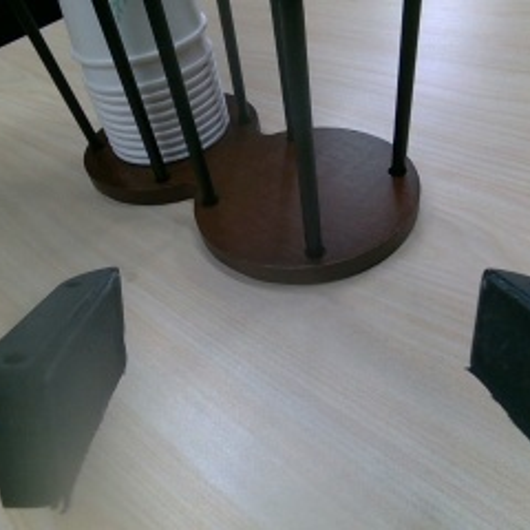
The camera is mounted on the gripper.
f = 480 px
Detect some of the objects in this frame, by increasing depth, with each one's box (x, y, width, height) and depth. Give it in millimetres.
1. brown wooden cup holder: [13, 0, 407, 283]; 177 mm
2. white paper cup: [60, 0, 170, 163]; 242 mm

